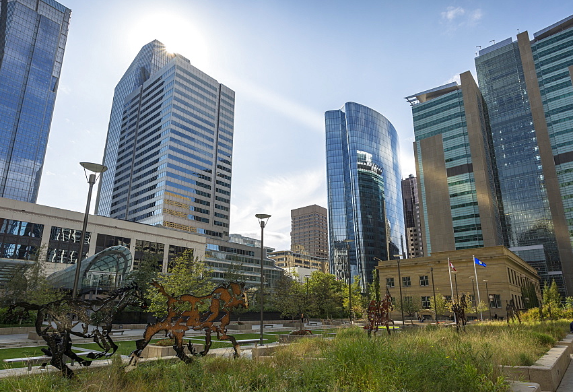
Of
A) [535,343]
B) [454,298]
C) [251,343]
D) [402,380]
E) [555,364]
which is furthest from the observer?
[454,298]

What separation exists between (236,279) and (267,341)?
122 feet

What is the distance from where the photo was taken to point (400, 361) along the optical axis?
6.50 metres

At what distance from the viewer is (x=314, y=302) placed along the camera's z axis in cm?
4715

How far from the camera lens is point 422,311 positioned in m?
59.0

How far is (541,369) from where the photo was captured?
31.0 feet

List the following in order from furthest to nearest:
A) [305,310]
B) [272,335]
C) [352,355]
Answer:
[305,310] → [272,335] → [352,355]

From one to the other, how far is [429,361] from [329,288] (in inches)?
2108

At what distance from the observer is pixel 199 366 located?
329 inches

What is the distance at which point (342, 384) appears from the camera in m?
6.06

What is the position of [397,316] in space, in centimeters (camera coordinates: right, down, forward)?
(2061, 2242, 6354)

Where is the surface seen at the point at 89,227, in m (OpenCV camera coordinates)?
(-37.69, 6.26, 66.01)

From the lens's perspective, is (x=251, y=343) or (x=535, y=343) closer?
(x=535, y=343)

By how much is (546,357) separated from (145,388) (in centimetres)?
1313

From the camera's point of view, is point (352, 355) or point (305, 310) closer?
point (352, 355)

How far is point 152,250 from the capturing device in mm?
75161

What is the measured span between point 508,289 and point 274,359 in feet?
206

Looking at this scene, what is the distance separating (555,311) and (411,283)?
25263mm

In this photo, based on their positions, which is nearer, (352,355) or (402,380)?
(402,380)

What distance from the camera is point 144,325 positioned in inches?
1353

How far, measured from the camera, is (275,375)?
22.8ft

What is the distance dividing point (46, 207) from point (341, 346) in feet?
225

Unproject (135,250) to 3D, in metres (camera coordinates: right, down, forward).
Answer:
(-31.79, 11.71, 72.48)
